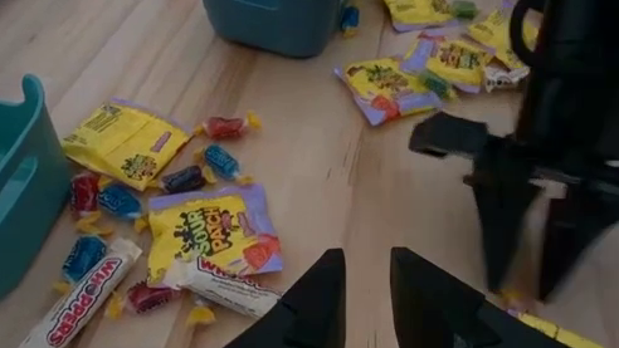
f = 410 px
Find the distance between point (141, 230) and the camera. About 28 cm from the camera.
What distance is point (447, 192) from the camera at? I'd say 32 cm.
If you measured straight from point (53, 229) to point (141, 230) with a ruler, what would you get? Approximately 6 cm.
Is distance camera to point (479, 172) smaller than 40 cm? yep
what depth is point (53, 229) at About 28 cm from the camera.
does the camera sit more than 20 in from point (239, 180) nope
